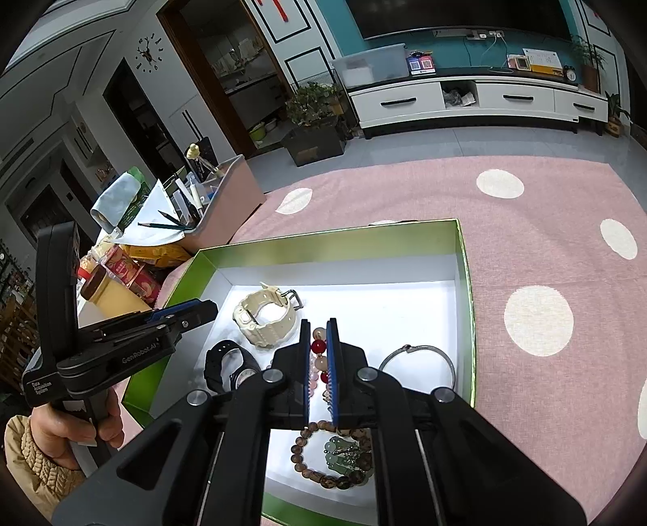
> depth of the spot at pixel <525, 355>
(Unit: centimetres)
13 centimetres
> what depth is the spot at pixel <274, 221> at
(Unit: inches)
15 inches
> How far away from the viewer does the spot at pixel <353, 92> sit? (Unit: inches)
52 inches
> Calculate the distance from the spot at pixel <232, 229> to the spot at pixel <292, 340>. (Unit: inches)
10 inches
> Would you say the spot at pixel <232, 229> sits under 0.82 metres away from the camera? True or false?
true
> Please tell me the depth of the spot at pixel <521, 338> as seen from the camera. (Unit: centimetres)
14 centimetres
